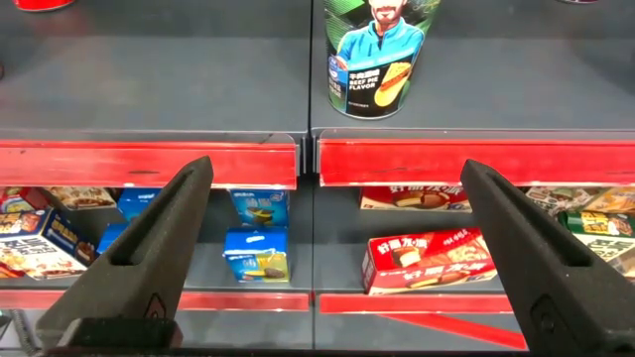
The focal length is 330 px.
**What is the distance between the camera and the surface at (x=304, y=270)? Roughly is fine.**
58 cm

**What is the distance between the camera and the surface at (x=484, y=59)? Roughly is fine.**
30 cm

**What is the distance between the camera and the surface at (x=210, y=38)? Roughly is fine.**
33 cm

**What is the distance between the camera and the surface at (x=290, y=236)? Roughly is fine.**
62 cm

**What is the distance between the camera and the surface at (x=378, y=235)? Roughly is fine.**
62 cm

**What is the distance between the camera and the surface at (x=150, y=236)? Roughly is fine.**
9 cm

